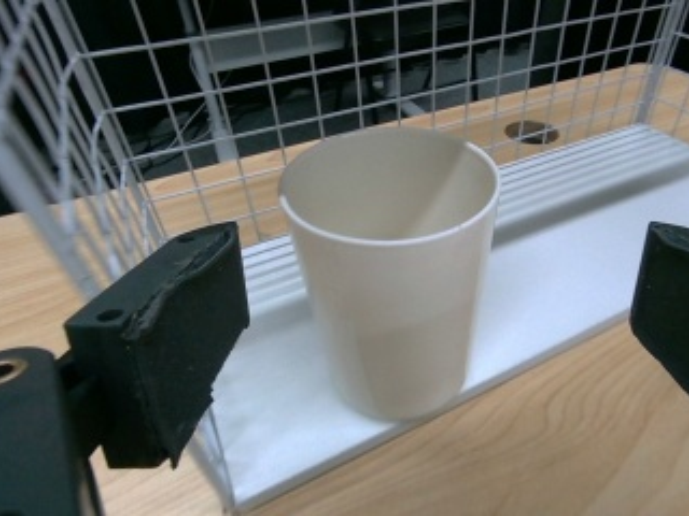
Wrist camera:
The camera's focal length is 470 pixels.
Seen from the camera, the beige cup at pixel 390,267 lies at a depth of 14.0 cm.
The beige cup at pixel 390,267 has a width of 6.5 cm.
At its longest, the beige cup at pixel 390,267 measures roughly 11.8 cm.
